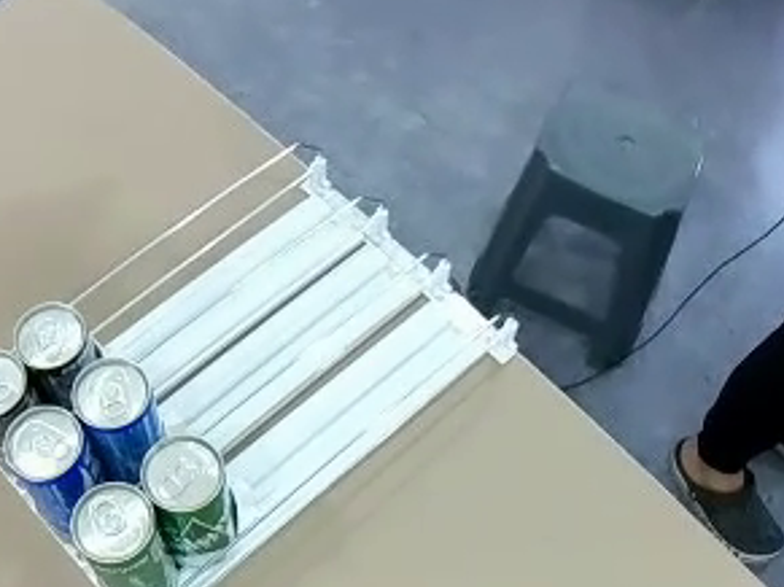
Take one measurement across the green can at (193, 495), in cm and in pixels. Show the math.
True span: about 4.6 cm
Edges: (155, 508), (227, 484)
Span in the image = sqrt((227 - 155)^2 + (508 - 484)^2) = 76 px
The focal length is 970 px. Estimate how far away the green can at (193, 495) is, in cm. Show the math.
Depth = focal length * true span / span in the image = 970 * 4.6 / 76 = 58.7 cm
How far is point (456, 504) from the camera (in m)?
0.738
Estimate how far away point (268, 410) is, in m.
0.762
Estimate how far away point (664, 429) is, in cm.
177.7
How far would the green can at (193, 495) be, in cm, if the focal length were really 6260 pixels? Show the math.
Depth = focal length * true span / span in the image = 6260 * 4.6 / 76 = 378.9 cm
